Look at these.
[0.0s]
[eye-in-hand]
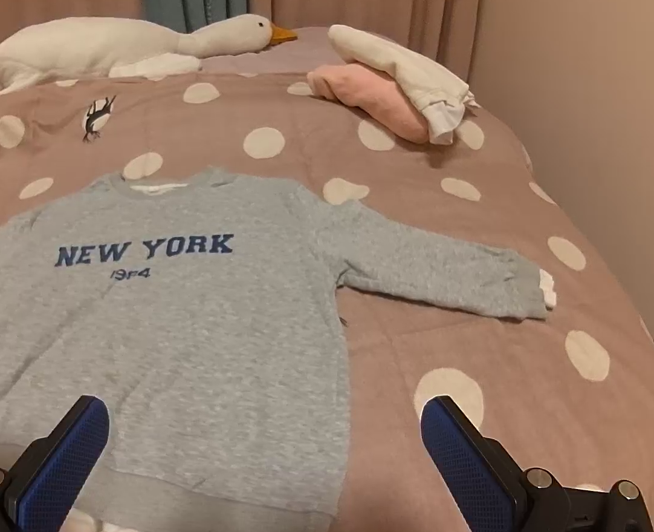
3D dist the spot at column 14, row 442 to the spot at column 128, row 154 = 0.50 m.
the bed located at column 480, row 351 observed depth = 0.34 m.
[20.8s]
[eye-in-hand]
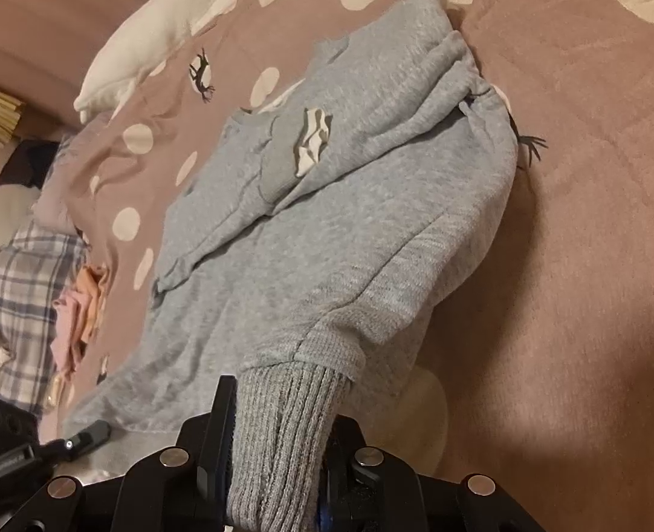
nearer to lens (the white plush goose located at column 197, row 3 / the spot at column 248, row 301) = The spot at column 248, row 301.
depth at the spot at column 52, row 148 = 1.29 m.
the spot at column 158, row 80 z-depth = 0.63 m.
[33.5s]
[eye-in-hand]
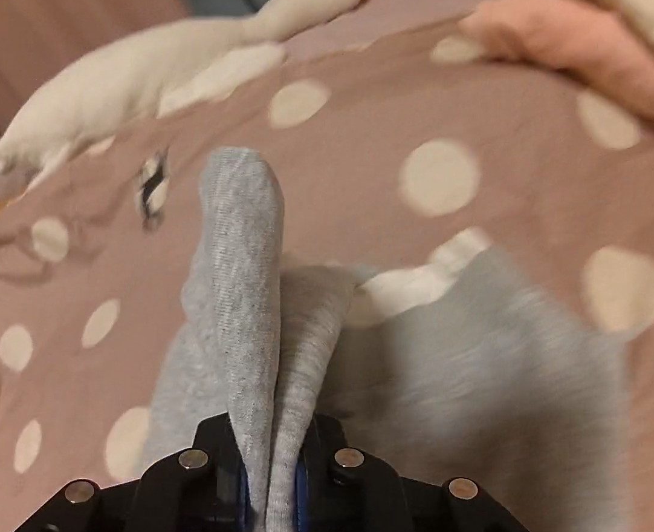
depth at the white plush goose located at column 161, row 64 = 0.52 m.
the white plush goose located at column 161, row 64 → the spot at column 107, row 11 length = 0.68 m.
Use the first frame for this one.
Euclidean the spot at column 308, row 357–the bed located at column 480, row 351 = 0.17 m.
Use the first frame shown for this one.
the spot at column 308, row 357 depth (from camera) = 0.30 m.
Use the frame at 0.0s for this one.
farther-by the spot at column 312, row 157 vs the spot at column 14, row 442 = 0.38 m.
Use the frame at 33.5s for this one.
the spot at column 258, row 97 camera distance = 0.41 m.
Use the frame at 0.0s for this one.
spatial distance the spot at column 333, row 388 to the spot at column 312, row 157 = 0.39 m.
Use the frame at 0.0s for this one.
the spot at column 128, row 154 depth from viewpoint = 0.55 m.
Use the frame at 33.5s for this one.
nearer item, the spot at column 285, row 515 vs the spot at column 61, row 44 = The spot at column 285, row 515.
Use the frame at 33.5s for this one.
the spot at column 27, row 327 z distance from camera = 0.43 m.
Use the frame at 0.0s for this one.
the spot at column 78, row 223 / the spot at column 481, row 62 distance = 1.53 m.
